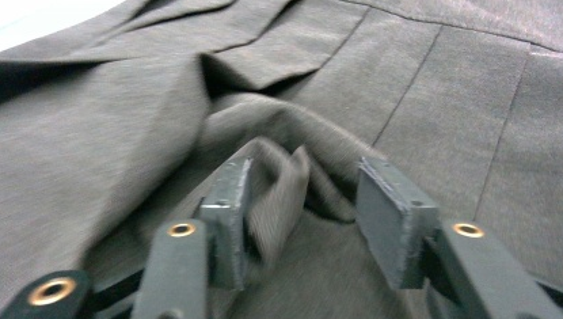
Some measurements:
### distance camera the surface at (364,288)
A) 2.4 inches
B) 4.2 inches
B) 4.2 inches

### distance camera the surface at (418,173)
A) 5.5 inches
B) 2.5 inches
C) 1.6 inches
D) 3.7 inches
A) 5.5 inches

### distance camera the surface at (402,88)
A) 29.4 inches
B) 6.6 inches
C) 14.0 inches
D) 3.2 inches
B) 6.6 inches

